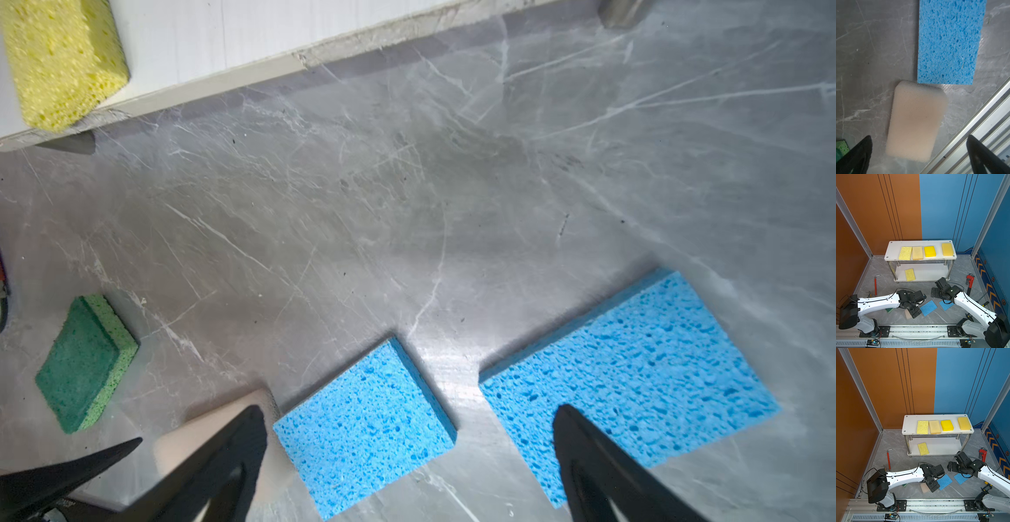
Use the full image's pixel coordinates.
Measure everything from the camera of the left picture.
How far is the dark green sponge at (86, 366) from where the picture was taken?
Options: 450 mm | 171 mm | 277 mm | 732 mm
Answer: 277 mm
Is the dark green sponge at (86, 366) located at the right of the gripper, in this picture?
Options: No | Yes
Answer: No
